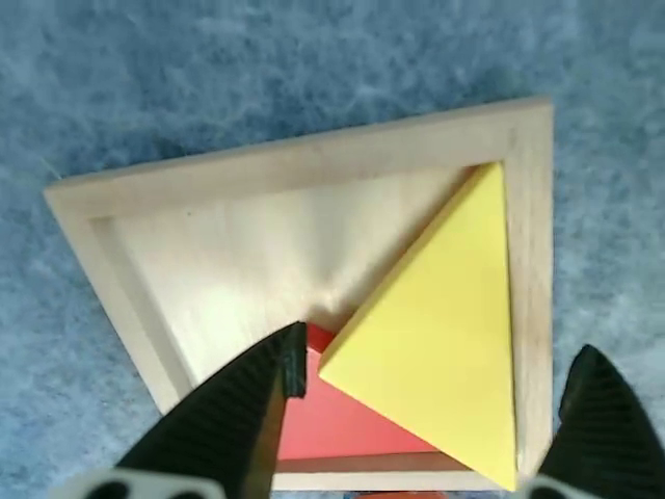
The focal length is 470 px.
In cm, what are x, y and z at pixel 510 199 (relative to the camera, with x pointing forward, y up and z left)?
(10.3, 1.1, -3.7)

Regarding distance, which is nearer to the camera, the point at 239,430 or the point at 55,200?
the point at 239,430

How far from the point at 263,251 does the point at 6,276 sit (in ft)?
0.281

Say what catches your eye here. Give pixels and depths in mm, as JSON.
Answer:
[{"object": "tray", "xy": [292, 156], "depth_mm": 106}, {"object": "yellow triangle", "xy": [447, 313], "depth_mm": 117}]

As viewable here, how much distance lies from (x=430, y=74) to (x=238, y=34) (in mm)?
42

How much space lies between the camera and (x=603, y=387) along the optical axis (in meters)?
0.096

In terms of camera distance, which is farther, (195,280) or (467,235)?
(195,280)

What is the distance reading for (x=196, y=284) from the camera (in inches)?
5.29

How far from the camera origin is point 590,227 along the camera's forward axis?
4.42 inches

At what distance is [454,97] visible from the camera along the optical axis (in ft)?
0.333

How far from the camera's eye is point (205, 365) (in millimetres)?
150

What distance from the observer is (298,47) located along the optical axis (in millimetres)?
101

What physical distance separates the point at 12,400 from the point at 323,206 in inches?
5.92

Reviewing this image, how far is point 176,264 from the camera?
0.432ft

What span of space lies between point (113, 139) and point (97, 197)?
0.015 m

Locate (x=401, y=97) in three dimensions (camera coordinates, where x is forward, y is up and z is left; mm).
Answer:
(103, 33, -13)

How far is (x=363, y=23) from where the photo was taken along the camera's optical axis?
3.80 inches

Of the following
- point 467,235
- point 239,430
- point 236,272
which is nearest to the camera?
point 239,430
